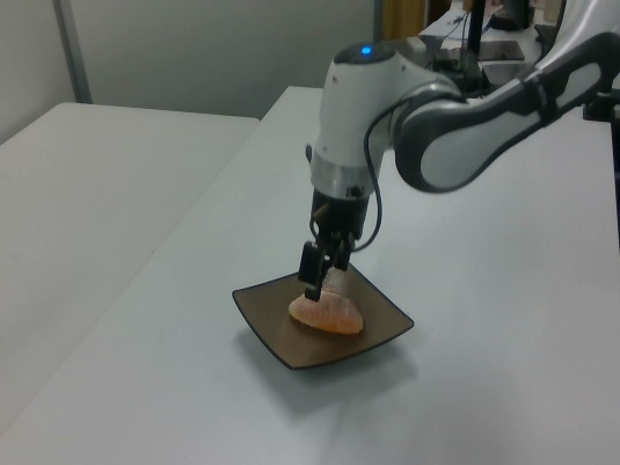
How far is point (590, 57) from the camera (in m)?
0.736
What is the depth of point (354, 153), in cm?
85.9
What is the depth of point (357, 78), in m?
0.804
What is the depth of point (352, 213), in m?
0.920
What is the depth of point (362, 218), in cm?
93.7
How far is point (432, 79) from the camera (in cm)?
83.5
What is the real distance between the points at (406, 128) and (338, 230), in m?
0.184
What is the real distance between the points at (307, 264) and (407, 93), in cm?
25.2
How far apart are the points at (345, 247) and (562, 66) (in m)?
0.396
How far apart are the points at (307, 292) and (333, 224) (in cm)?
11.2
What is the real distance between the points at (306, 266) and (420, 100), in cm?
26.0
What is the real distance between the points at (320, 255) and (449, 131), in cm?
24.3
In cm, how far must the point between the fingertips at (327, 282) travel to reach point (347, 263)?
4.5
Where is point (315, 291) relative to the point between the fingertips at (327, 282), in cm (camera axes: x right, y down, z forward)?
-2.2, 1.3, -5.2
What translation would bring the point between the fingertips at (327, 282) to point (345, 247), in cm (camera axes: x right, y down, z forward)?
2.8, -5.1, 0.5
